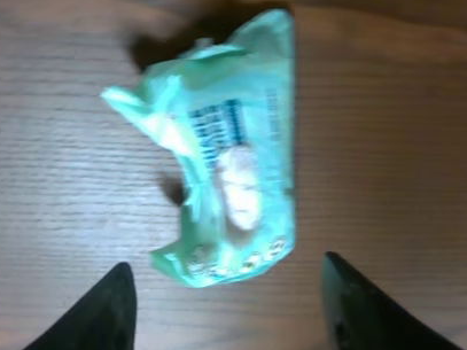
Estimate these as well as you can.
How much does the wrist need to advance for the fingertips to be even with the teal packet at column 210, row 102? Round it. Approximately 6 centimetres
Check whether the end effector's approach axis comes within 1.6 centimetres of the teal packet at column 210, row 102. No
